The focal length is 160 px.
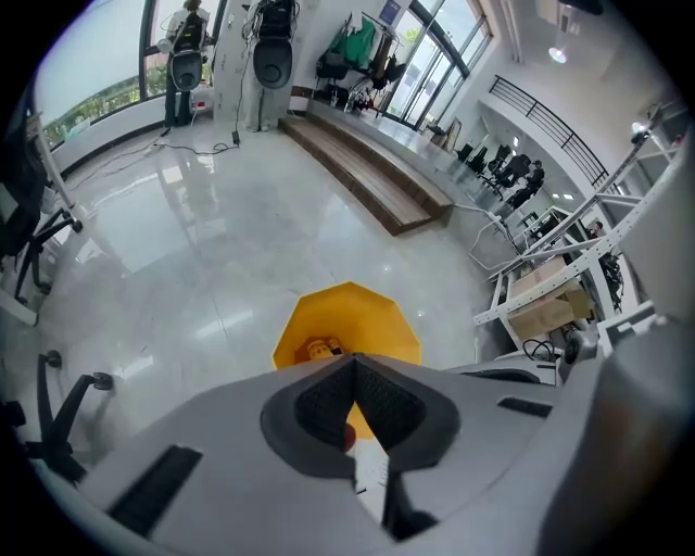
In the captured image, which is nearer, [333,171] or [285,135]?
[333,171]

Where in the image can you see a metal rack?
(564, 272)

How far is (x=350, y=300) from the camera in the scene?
317 millimetres

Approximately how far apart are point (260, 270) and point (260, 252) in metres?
0.080

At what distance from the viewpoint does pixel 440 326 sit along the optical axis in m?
0.667

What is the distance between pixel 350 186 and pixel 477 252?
42.37 inches

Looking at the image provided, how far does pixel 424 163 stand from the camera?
3.754ft

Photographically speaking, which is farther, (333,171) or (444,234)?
(444,234)

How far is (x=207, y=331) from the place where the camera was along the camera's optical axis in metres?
0.371

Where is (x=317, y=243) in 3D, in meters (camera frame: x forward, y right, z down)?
(0.669, -0.136, -0.130)

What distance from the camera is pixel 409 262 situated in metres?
0.812

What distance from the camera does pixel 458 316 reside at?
2.438 feet

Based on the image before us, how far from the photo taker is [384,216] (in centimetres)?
85.9

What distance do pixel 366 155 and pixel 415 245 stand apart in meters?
0.848

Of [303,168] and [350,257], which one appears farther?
[303,168]

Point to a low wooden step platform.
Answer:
[369,179]

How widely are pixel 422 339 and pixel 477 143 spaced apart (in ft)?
28.217

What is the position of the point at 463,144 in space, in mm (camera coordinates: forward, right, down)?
(4919, 4676, -5398)

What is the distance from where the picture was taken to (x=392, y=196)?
93.6cm

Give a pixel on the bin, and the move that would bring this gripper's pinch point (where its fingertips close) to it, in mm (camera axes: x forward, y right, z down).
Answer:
(345,320), offset (282, -19, 59)

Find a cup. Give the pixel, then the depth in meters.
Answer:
(318, 351), 0.397 meters
